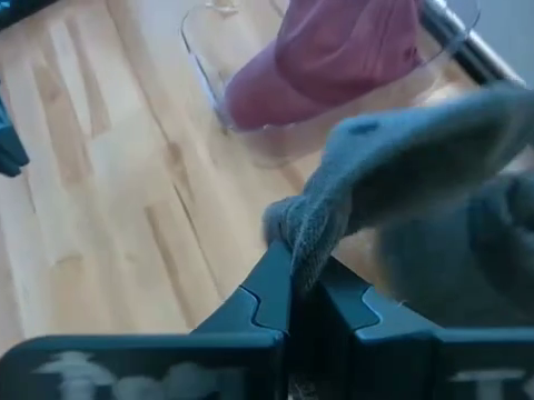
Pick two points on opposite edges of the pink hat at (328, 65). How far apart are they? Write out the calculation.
Real size ≈ 18.3 cm
Opposite edges: (246, 65), (417, 65)
Size in pixels = 417 − 246 = 171 px
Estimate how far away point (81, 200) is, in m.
0.447
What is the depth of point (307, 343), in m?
0.088
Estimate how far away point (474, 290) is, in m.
0.297
